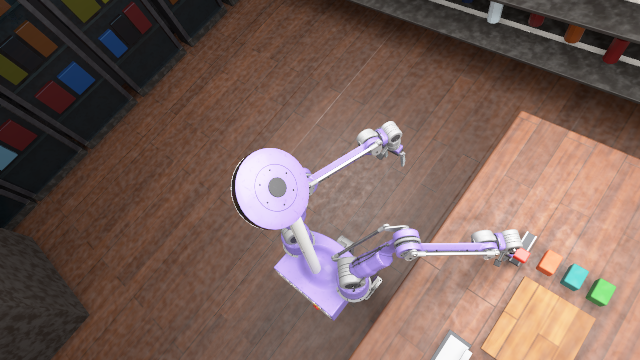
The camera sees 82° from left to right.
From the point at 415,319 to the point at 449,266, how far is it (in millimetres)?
282

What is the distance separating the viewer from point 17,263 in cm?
284.2

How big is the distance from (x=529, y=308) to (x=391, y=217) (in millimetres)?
1247

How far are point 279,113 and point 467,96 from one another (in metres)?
1.59

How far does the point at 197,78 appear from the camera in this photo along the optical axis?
12.415 feet

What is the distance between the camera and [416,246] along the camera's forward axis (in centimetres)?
132.5

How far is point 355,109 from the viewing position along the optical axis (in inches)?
124.45

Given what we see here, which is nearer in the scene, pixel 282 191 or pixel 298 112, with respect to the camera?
pixel 282 191

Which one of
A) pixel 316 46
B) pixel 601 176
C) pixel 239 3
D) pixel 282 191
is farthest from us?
pixel 239 3

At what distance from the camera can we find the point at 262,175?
1066 mm

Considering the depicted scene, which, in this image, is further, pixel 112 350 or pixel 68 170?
pixel 68 170

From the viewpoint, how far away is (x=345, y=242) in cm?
223.2

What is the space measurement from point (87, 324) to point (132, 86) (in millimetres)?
2226

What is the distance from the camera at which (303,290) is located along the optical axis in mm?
1763

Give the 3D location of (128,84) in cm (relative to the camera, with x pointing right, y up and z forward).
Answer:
(-194.7, 97.1, 375.8)

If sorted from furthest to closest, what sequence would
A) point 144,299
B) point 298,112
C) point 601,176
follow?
point 298,112
point 144,299
point 601,176

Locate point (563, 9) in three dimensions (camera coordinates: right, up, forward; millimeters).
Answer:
(1393, 975, 2114)

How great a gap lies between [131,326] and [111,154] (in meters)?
1.70

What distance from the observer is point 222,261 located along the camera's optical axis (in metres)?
2.85

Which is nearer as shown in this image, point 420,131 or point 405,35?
point 420,131

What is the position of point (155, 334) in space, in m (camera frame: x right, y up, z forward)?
(-1.216, -1.142, 2.732)

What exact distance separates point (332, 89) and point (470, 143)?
1268 millimetres

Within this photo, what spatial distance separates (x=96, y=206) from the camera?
3.38 metres
